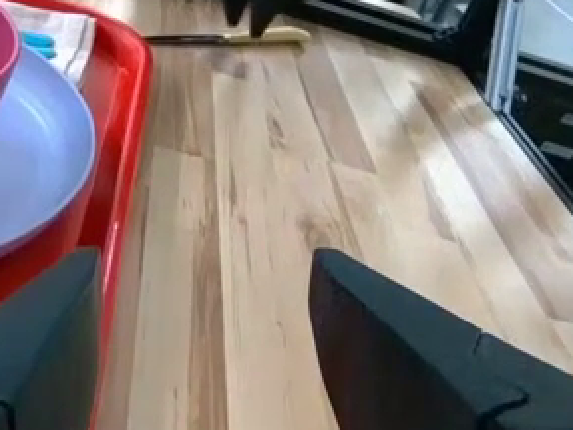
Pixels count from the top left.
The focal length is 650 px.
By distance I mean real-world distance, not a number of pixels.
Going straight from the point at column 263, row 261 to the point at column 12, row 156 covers 156 mm.
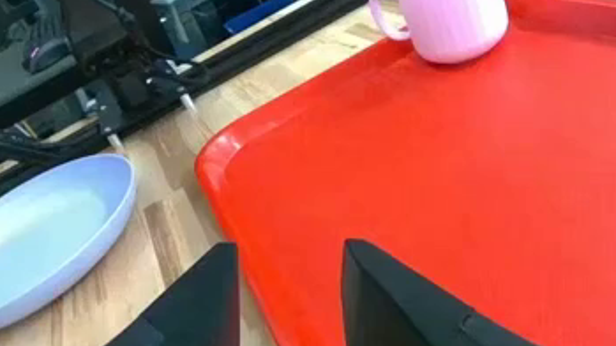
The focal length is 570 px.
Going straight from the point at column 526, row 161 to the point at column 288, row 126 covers 242 mm.
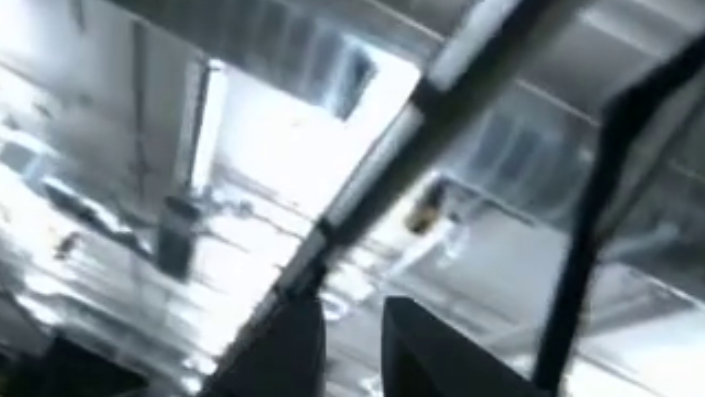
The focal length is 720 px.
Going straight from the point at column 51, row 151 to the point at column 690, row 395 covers 1909 mm.
